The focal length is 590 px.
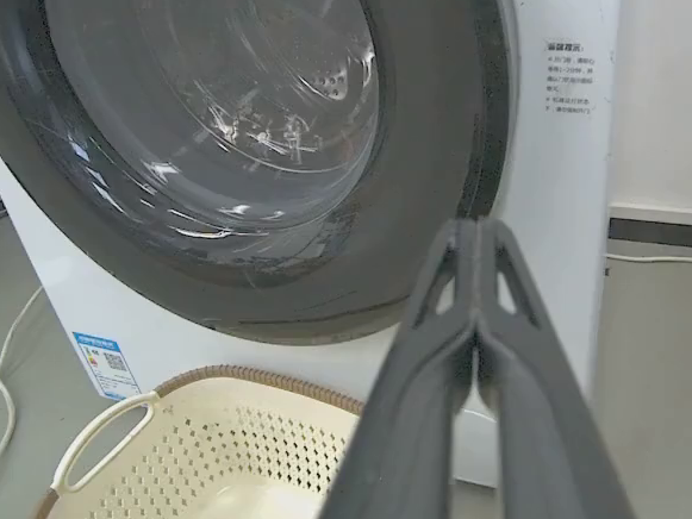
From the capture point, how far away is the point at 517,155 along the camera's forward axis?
1.275 ft

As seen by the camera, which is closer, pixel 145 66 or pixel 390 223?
pixel 390 223

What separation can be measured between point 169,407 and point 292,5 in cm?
42.7

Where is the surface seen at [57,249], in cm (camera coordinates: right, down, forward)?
(-30.1, -1.3, 68.8)

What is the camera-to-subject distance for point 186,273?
55.6cm

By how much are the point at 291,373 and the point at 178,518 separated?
0.200m

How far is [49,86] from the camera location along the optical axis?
1.795 feet

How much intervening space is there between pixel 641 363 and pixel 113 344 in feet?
2.180

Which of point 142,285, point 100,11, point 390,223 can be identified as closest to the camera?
point 390,223

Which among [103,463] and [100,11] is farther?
[103,463]

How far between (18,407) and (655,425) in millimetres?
844

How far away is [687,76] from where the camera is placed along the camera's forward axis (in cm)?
76.9

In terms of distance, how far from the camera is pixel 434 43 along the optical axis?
34.2cm

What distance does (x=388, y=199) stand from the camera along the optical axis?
427 mm

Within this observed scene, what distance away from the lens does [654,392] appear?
0.706m

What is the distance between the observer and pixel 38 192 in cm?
59.0

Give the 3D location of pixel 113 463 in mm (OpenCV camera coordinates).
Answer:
(-215, 192, 619)

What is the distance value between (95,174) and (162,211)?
2.61 inches

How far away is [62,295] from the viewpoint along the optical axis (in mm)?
735

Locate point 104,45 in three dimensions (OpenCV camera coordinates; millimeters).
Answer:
(-209, -188, 542)

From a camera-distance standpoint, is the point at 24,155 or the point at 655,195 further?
the point at 655,195

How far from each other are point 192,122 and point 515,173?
12.51 inches

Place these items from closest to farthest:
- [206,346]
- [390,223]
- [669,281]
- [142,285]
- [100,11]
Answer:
1. [390,223]
2. [100,11]
3. [142,285]
4. [206,346]
5. [669,281]
